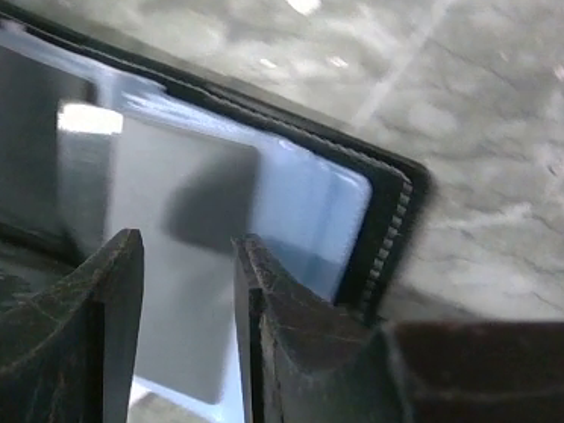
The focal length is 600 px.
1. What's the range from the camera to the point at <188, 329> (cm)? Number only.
17.3
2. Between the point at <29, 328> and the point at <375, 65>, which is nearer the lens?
point at <29, 328>
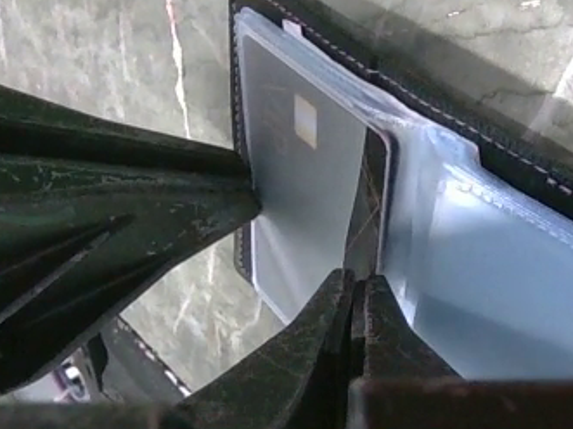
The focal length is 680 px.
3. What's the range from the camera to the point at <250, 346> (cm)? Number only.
25.7
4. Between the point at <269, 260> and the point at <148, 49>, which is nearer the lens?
point at <269, 260>
